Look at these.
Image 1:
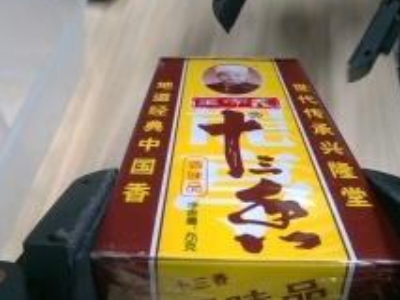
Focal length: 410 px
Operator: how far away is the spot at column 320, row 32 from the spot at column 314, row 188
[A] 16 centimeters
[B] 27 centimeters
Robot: [B] 27 centimeters
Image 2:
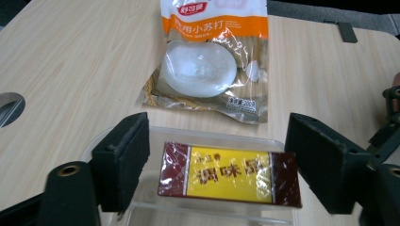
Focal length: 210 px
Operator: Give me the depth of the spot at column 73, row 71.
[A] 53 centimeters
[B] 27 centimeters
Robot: [B] 27 centimeters
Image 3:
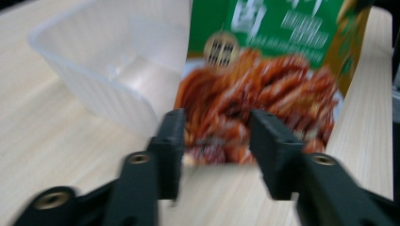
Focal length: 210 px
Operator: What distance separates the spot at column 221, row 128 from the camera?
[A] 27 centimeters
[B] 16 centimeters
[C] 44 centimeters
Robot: [B] 16 centimeters
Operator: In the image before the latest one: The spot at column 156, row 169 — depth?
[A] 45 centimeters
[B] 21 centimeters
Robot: [B] 21 centimeters
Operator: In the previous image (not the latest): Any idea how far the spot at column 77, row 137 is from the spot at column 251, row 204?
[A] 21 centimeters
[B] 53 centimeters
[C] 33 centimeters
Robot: [A] 21 centimeters
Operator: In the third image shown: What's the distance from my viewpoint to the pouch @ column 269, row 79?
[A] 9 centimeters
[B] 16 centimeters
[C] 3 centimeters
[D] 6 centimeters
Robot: [B] 16 centimeters
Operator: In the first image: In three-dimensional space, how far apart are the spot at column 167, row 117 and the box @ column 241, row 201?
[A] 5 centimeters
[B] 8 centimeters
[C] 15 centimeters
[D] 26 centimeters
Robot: [A] 5 centimeters
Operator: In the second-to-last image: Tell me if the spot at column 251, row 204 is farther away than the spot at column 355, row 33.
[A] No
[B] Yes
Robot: [A] No
